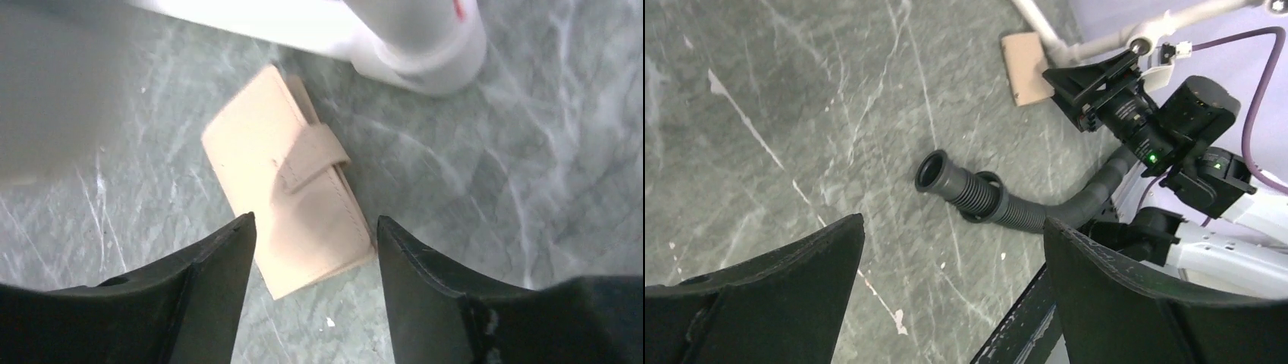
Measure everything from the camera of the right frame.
Looking at the gripper, is the holder at 1027,65 off to its left or its right? Tell me briefly.
Answer: Looks like right.
Is the black ribbed hose at 978,198 sitting left or right of the fingertips? Tell me briefly.
Answer: The black ribbed hose at 978,198? right.
How far forward is the holder at 1027,65, measured from the fingertips along where the gripper points? Tell me briefly.
Answer: Approx. 39.0cm.
How much farther forward along the tool axis is the black ribbed hose at 978,198 than the fingertips? Answer in a sentence.
Answer: I'd say 15.3cm.
